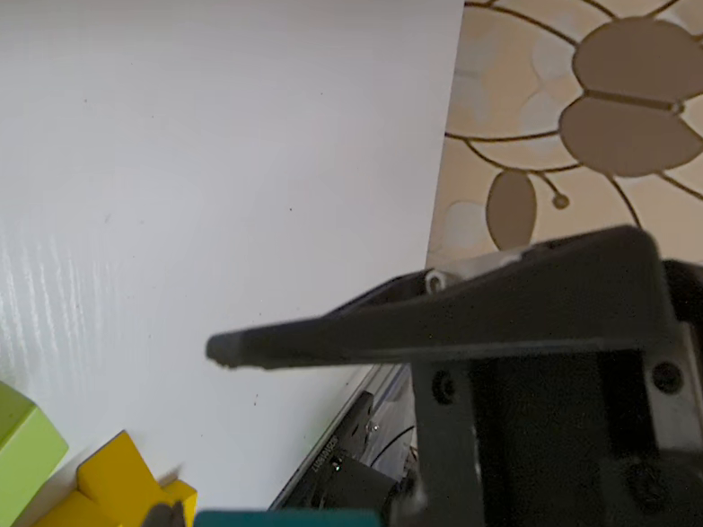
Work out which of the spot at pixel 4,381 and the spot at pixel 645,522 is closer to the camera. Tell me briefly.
Pretty sure it's the spot at pixel 645,522.

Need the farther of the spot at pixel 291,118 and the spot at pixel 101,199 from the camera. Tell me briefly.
That's the spot at pixel 291,118.

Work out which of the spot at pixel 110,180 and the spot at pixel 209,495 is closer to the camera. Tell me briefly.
The spot at pixel 110,180 is in front.

